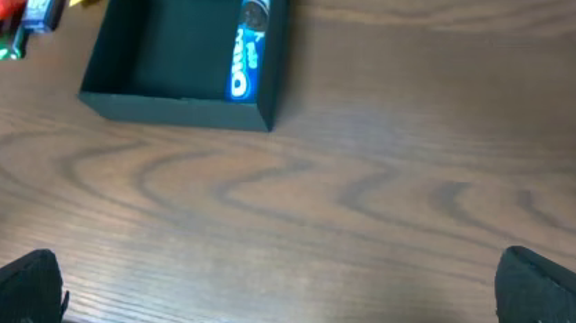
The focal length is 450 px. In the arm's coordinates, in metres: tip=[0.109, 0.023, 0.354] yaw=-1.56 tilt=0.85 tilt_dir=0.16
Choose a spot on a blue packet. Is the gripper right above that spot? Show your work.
Blue packet: pixel (246, 64)
Going straight down, the gripper lands at: (338, 309)
Error right in the picture ≈ -0.084 m
Error up in the picture ≈ 0.248 m
Picture right, in the arm's axes = (cos(yaw), sin(yaw)) = (cos(-1.56), sin(-1.56)) = (0.011, -1.000)
Picture up, in the arm's axes = (-sin(yaw), cos(yaw)) = (1.000, 0.011)
Move = error right * picture right + error up * picture up = -0.084 * (0.011, -1.000) + 0.248 * (1.000, 0.011) = (0.247, 0.087) m
Goal = tip + move = (0.109, 0.023) + (0.247, 0.087) = (0.356, 0.110) m
Length of the move = sqrt(0.247^2 + 0.087^2) = 0.262 m
Lined up (within 0.02 m)? 0.262 >= 0.02, so no
